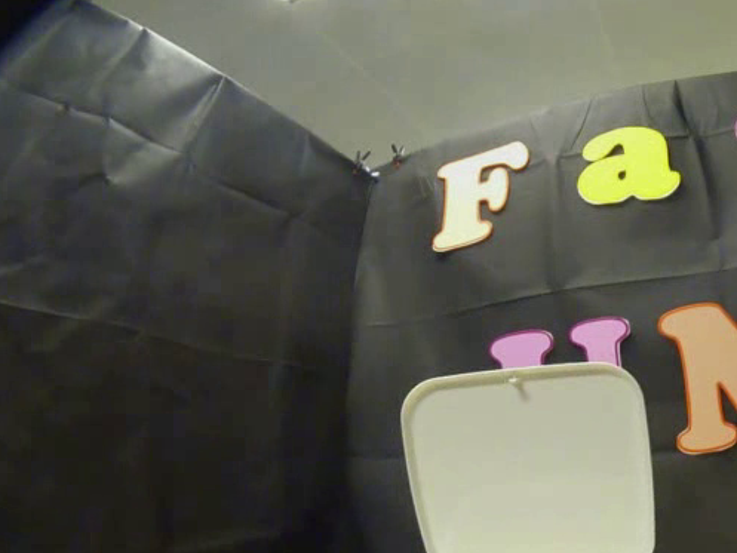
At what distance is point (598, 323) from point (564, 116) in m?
0.621

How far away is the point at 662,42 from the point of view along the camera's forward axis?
139.7cm

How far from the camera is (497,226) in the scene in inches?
41.55

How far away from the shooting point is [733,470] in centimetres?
53.6

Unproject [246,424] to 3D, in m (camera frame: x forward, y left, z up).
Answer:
(0.900, 0.266, -0.310)

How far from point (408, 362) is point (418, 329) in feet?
0.301

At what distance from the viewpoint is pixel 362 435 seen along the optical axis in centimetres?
115.2

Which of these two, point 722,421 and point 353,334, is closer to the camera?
point 722,421

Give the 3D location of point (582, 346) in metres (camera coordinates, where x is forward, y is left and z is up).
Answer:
(0.815, -0.405, -0.147)

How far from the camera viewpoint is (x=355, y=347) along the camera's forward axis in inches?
49.41

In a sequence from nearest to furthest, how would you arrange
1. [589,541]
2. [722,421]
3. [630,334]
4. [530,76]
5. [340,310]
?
[589,541]
[722,421]
[630,334]
[340,310]
[530,76]

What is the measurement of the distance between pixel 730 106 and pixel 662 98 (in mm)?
164

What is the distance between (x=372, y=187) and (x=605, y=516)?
1.274 m

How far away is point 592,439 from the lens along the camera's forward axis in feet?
0.931

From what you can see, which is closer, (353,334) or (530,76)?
(353,334)

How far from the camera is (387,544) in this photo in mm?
1013

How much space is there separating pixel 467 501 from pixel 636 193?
31.72 inches

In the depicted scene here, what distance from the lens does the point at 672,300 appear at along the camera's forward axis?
713 millimetres

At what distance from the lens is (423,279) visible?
115.8 centimetres

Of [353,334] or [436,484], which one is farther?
[353,334]

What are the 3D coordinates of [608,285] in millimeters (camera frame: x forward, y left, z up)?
(815, -455, -9)

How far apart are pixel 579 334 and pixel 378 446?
595 millimetres

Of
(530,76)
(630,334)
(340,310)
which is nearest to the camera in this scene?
(630,334)
